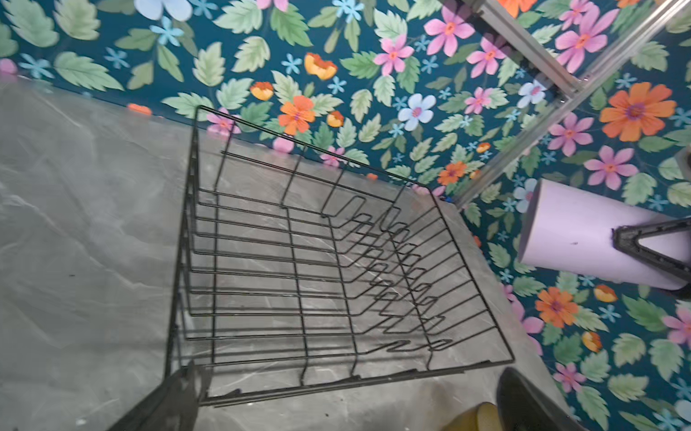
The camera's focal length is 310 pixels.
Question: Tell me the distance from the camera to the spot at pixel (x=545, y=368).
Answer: About 67.1 centimeters.

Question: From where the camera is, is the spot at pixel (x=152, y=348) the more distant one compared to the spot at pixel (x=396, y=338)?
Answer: no

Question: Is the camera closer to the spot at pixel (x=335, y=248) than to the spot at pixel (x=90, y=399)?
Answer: no

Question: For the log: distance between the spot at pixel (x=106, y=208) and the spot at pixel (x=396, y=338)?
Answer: Close to 44.3 centimeters.

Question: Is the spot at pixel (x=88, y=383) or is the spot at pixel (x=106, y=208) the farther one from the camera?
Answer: The spot at pixel (x=106, y=208) is farther.

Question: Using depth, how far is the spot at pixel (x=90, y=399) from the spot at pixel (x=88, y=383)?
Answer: Around 1.4 centimeters, point to point.

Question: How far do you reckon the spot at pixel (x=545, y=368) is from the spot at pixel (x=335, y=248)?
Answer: Roughly 54.8 centimeters in a straight line.

